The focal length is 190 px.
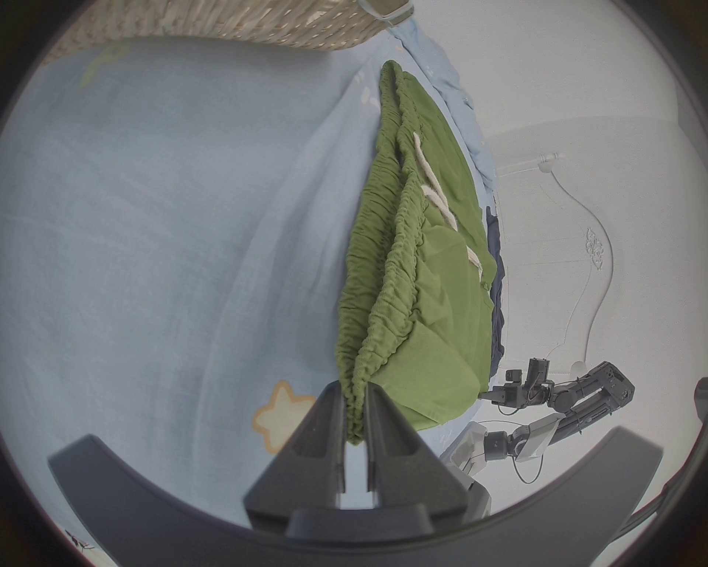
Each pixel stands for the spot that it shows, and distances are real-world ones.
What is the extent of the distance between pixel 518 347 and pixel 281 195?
1103 millimetres

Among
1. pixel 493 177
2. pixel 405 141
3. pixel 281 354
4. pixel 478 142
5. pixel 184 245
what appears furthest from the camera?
pixel 493 177

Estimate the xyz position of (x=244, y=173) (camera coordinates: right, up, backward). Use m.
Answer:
(-0.046, 0.047, -0.068)

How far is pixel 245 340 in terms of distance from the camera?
6.9 centimetres

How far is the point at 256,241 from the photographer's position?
7.3 cm

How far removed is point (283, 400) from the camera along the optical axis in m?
0.079

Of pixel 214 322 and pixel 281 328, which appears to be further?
pixel 281 328

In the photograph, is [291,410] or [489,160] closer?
[291,410]

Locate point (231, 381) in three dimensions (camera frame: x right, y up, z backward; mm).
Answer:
(-48, -39, -63)

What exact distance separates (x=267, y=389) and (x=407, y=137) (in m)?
0.217

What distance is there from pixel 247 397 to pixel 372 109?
228 mm

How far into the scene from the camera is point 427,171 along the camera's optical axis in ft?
0.499

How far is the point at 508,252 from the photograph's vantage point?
0.879 m

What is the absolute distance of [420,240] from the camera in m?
0.127

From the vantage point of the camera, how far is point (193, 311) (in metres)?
0.055

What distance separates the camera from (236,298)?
6.7 cm

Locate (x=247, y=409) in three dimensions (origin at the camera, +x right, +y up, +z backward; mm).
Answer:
(-45, -54, -66)

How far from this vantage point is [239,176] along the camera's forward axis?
6.6cm

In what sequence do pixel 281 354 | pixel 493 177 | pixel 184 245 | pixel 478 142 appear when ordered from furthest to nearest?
pixel 493 177 > pixel 478 142 > pixel 281 354 > pixel 184 245

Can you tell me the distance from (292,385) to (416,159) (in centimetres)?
19.4

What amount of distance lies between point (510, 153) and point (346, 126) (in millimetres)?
1759

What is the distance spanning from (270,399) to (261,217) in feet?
0.265

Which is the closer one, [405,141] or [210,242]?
[210,242]
